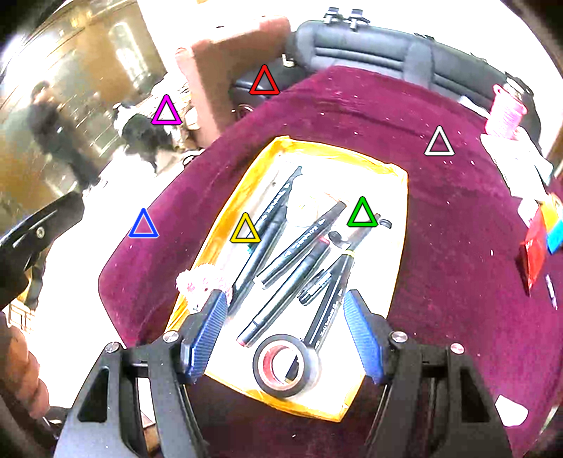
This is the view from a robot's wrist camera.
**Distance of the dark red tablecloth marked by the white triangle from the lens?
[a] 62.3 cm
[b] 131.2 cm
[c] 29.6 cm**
[c]

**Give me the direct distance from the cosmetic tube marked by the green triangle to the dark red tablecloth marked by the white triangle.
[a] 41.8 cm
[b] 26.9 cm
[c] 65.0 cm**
[b]

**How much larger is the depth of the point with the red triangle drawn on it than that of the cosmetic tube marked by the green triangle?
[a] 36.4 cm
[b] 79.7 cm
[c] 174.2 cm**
[b]

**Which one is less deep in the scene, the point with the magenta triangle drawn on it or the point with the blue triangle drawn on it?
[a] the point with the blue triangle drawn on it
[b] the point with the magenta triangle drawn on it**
[a]

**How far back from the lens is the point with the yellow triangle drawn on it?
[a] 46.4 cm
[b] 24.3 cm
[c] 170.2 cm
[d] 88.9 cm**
[b]

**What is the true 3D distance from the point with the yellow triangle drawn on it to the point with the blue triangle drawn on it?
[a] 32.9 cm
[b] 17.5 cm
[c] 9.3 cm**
[b]

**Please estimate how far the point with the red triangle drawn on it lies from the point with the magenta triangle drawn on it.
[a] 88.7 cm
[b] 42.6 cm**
[a]

